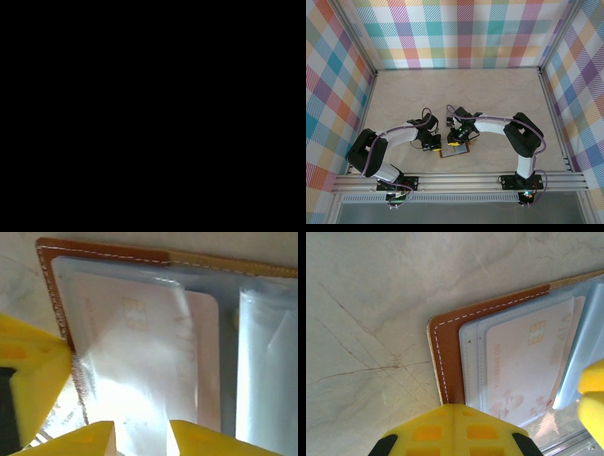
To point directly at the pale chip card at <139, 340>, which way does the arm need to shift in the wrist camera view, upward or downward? up
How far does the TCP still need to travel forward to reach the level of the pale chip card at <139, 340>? approx. 2.8 centimeters
